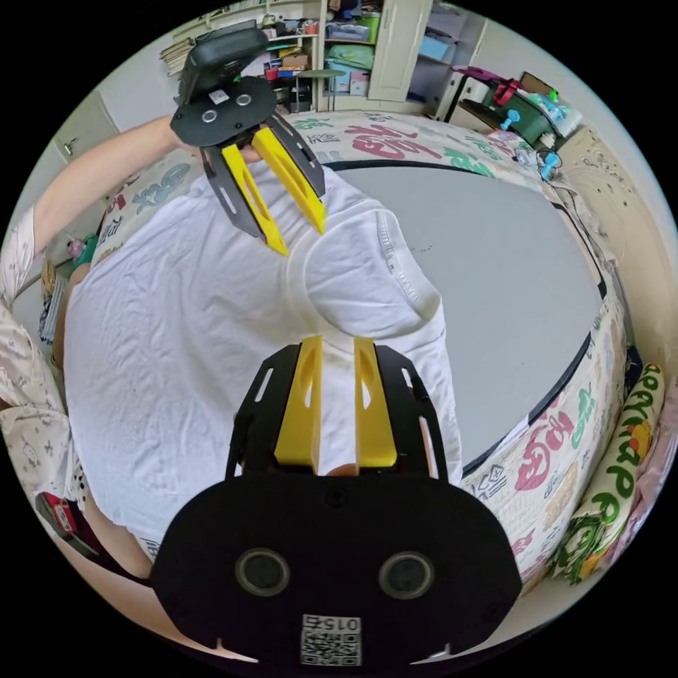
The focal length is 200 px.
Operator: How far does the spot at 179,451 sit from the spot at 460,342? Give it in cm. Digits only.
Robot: 39.1
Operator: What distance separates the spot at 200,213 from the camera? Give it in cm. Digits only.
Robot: 24.7
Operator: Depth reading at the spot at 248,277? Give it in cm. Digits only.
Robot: 22.8
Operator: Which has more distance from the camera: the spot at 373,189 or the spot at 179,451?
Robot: spot at 373,189
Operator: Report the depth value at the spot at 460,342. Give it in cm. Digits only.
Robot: 22.6
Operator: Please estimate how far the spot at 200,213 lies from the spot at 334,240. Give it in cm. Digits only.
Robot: 24.7
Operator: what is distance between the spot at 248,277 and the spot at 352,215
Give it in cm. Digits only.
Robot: 16.4
